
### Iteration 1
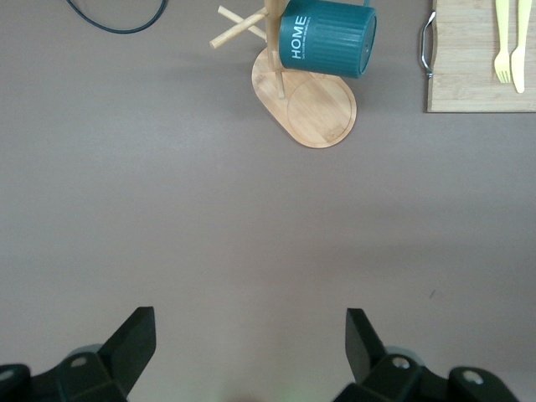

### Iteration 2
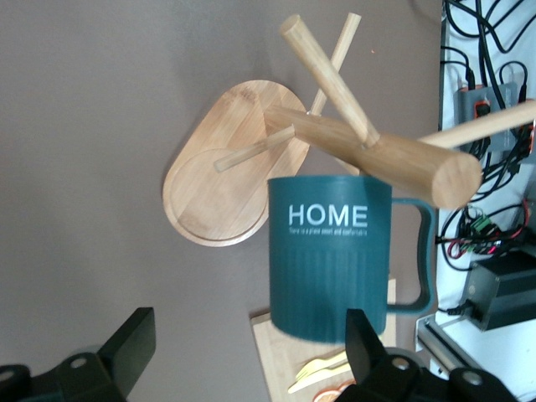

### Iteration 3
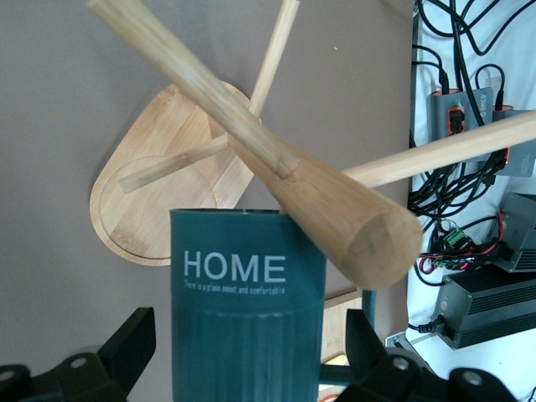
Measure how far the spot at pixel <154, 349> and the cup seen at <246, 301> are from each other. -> About 2.4 inches.
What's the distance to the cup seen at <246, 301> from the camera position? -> About 5.1 inches.
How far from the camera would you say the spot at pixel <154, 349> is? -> About 6.1 inches.
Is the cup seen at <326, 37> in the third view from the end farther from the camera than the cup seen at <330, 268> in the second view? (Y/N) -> Y.
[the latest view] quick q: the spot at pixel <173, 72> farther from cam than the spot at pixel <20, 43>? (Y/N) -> N.
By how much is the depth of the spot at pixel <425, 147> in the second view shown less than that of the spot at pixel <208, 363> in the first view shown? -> 21.1 inches.
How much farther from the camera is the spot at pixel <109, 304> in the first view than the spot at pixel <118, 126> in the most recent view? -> 13.7 inches.
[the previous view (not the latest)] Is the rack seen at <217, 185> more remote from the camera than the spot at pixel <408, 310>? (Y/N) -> Y.
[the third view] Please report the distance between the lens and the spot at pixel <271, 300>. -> About 5.1 inches.
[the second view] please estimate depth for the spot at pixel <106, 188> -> About 14.7 inches.
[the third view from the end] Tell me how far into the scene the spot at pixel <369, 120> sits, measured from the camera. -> About 24.1 inches.
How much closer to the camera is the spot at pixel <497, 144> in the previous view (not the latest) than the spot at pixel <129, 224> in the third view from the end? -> 7.4 inches.
